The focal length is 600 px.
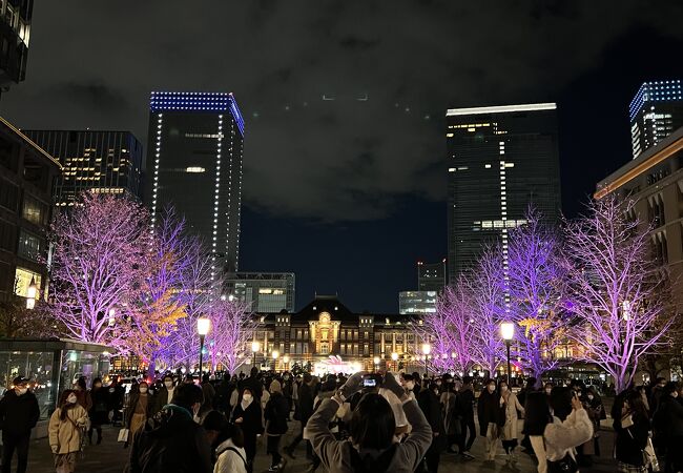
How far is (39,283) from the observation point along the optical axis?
2269 inches

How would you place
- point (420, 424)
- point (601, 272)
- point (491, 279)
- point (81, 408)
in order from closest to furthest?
1. point (420, 424)
2. point (81, 408)
3. point (601, 272)
4. point (491, 279)

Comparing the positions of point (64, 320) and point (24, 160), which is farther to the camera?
point (24, 160)

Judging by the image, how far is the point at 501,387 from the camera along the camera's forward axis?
16.8 metres

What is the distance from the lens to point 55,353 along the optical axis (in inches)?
736

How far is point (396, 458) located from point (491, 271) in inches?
1559

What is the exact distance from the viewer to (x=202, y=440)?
4.92 metres

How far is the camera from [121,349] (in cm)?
3366

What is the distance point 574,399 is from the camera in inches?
353

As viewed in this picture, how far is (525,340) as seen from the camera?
32.8 metres

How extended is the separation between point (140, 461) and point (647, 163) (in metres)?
60.2

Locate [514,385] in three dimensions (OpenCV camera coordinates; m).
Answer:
(8.04, 6.92, 28.02)

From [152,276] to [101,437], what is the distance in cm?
1665

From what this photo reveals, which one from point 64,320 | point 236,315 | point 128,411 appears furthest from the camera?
point 236,315

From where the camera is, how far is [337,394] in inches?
176

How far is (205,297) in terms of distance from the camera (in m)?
47.7

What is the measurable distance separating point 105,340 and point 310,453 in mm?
23190

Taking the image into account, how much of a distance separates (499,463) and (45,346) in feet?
44.9

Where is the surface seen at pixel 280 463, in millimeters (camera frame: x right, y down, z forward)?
(-1431, 5272, 14016)

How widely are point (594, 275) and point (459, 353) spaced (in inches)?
497

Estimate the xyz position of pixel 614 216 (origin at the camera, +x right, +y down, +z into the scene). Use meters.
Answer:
(14.12, -1.06, 31.17)

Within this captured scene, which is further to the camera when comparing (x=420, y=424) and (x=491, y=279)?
(x=491, y=279)

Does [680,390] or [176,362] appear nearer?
[680,390]
